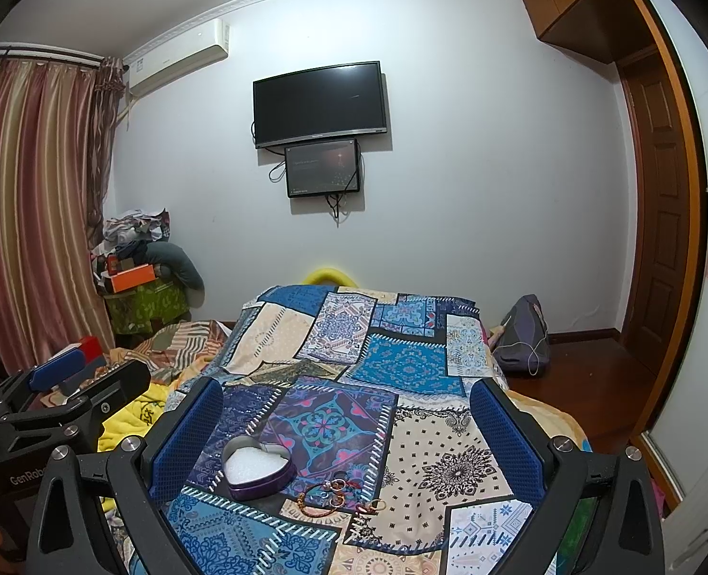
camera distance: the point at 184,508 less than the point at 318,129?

Yes

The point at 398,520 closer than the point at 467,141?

Yes

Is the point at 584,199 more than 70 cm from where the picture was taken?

Yes

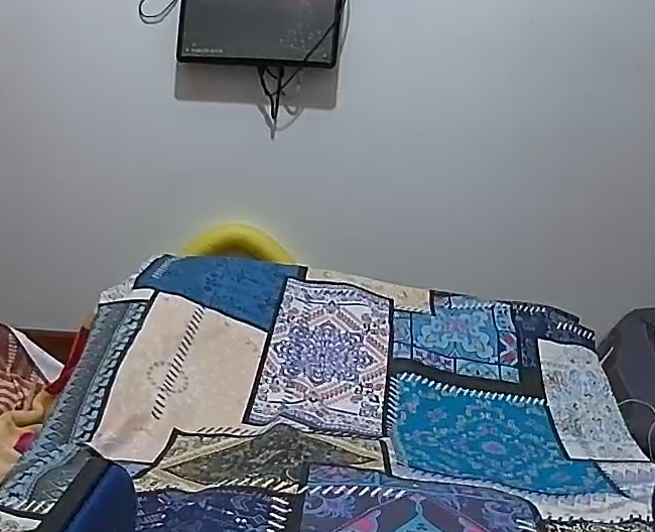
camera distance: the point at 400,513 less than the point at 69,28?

Yes

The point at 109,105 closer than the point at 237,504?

No

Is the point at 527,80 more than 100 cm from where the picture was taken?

Yes

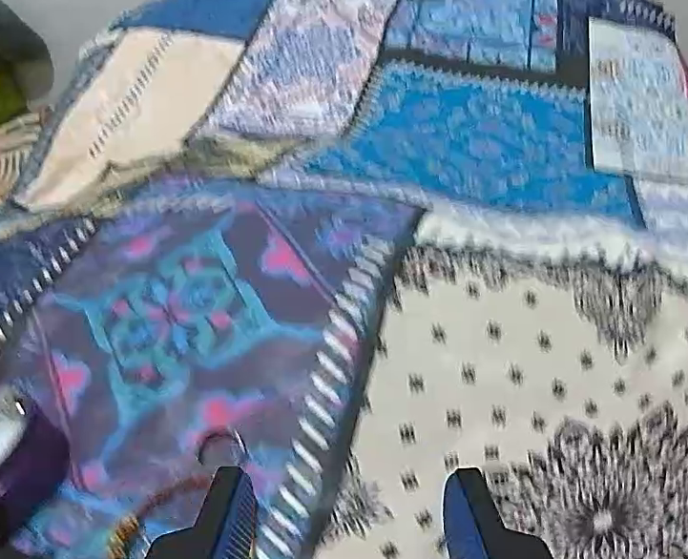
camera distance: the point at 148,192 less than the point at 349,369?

No

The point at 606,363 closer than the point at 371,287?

Yes

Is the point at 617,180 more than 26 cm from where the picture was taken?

Yes

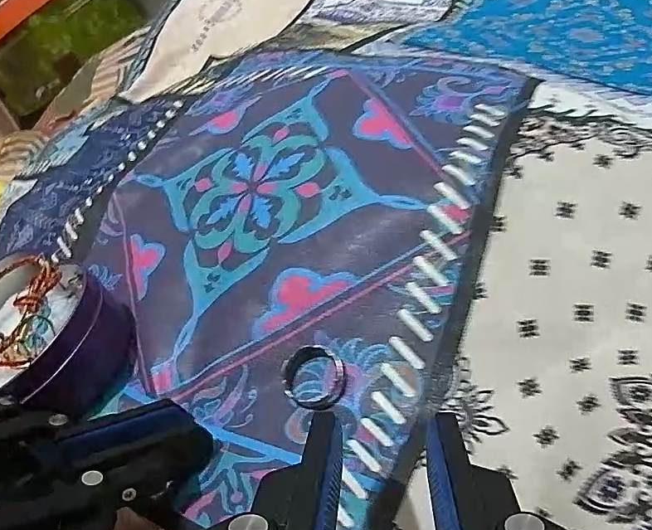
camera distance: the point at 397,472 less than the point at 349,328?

Yes

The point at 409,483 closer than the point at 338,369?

Yes

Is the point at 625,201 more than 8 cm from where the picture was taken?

Yes

